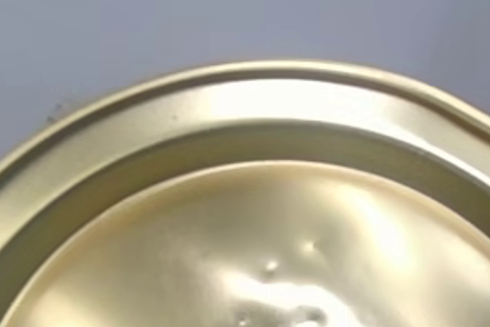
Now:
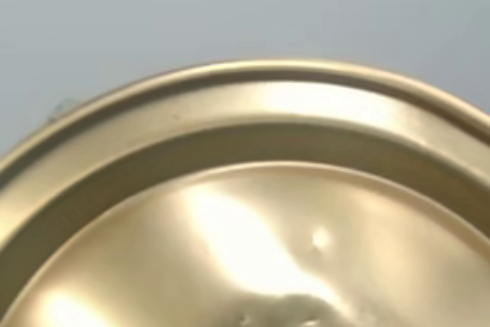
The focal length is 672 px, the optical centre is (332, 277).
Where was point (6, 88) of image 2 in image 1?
out of view
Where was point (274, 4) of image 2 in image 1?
out of view
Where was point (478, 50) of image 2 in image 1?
out of view
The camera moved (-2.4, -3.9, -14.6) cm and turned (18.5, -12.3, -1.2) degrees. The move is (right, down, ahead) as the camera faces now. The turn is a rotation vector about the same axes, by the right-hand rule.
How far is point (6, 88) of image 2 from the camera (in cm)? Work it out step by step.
Match in image 1: out of view, so can't triangulate
Depth by eye ≈ 35.3 cm
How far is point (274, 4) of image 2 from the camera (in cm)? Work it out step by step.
Match in image 1: out of view, so can't triangulate
Depth by eye ≈ 38.6 cm
